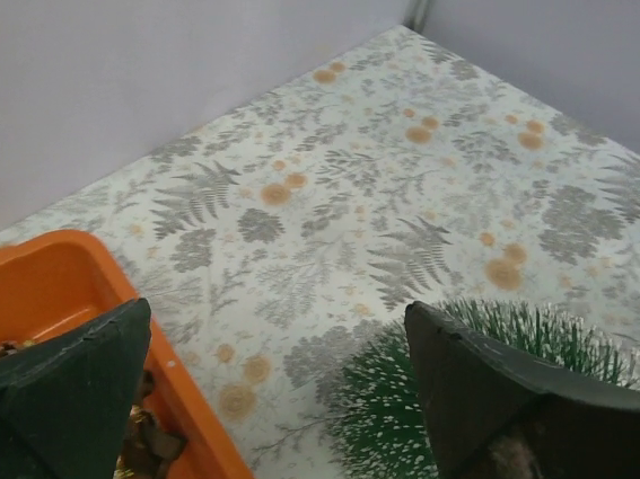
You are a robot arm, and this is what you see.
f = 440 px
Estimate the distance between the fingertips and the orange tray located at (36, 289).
0.384 m
